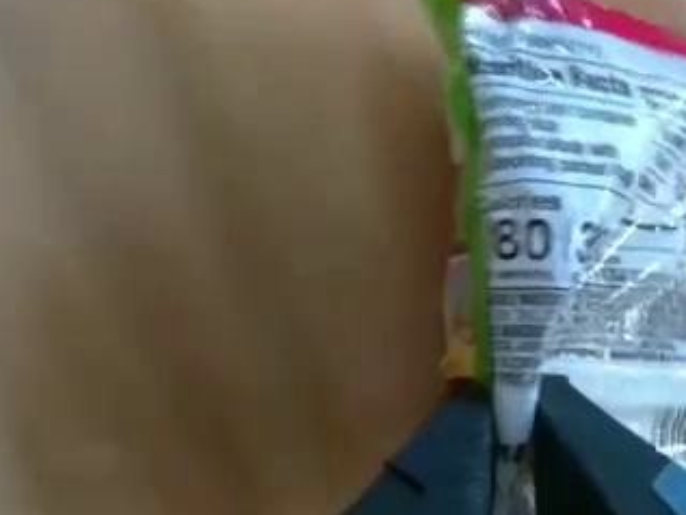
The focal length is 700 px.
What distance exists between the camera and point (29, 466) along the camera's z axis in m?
0.119

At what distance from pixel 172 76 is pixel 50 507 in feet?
0.245

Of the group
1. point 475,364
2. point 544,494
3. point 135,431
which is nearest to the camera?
point 544,494

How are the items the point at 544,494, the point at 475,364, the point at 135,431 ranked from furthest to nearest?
the point at 135,431, the point at 475,364, the point at 544,494

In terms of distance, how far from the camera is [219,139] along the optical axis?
13.0cm

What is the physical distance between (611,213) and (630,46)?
30 mm

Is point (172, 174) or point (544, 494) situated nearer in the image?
point (544, 494)

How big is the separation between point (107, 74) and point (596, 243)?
3.41 inches

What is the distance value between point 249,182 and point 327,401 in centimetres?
4.3

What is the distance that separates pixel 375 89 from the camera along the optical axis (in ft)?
0.455

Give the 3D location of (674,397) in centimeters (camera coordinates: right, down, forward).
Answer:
(5.8, 2.5, 11.6)

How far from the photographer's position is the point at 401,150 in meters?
0.139

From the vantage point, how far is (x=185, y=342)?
0.126 meters

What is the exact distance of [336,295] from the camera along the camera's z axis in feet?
0.439

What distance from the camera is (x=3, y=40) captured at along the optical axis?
12.3 centimetres

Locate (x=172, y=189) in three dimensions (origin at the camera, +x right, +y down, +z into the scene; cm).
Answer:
(-2.9, -1.2, 12.8)

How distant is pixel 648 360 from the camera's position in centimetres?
11.4

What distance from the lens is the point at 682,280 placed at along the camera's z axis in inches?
4.67

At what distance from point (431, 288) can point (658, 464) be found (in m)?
0.072

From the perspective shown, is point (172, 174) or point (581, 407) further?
point (172, 174)

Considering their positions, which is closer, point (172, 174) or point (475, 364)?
point (475, 364)

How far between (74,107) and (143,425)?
0.178 ft

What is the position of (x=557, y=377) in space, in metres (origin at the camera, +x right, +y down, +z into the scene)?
(0.033, 0.018, 0.103)
